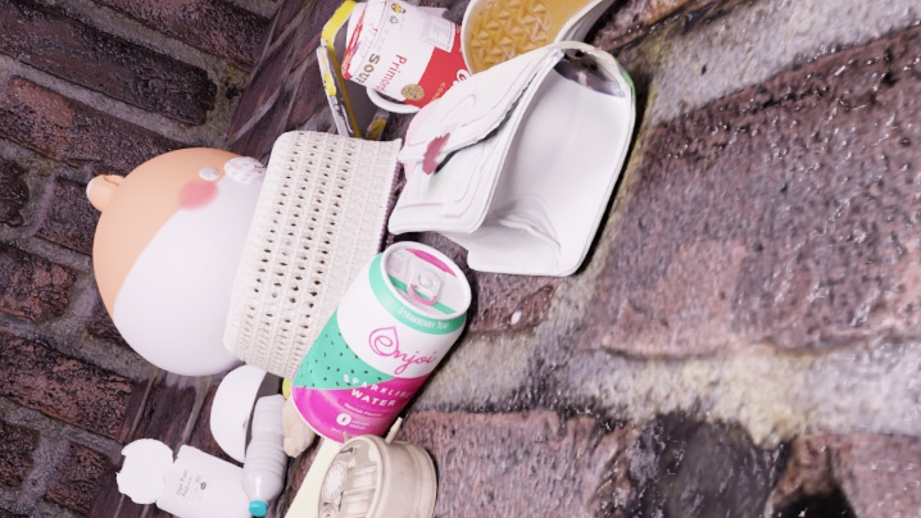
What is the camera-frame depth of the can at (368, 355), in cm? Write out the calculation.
Edges: (447, 257), (315, 433)
True span across the line of sight ≈ 17.1 cm
Span in the image = √((447 − 315)² + (433 − 257)²) = 220 px
Focal length ≈ 1180 px
Distance from the camera = focal length × true span ÷ span in the image = 1180 × 17.1 ÷ 220 = 91.7 cm
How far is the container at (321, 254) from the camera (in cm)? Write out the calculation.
Edges: (348, 136), (278, 376)
True span across the line of sight ≈ 23.2 cm
Span in the image = √((348 − 278)² + (376 − 136)²) = 250 px
Distance from the camera = focal length × true span ÷ span in the image = 1180 × 23.2 ÷ 250 = 109.5 cm
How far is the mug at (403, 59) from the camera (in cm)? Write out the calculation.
Edges: (341, 57), (464, 57)
True span across the line of sight ≈ 12.4 cm
Span in the image = 464 − 341 = 123 px
Distance from the camera = focal length × true span ÷ span in the image = 1180 × 12.4 ÷ 123 = 119.0 cm
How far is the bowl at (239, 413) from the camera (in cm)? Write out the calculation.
Edges: (261, 369), (220, 449)
True span across the line of sight ≈ 10.0 cm
Span in the image = √((261 − 220)² + (449 − 369)²) = 90 px
Distance from the camera = focal length × true span ÷ span in the image = 1180 × 10.0 ÷ 90 = 131.1 cm
